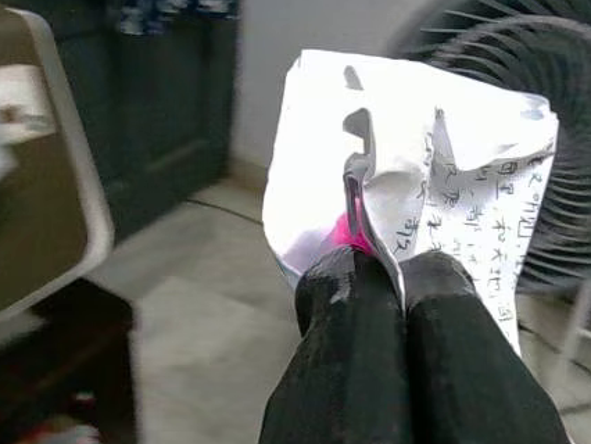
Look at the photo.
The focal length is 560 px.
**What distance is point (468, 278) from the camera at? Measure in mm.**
~91 mm.

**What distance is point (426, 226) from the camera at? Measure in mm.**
~118 mm.

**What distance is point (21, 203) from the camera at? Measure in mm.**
~402 mm.

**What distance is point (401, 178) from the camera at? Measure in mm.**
~101 mm.

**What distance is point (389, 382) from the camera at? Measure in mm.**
~60 mm.

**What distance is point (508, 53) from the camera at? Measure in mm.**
~403 mm.

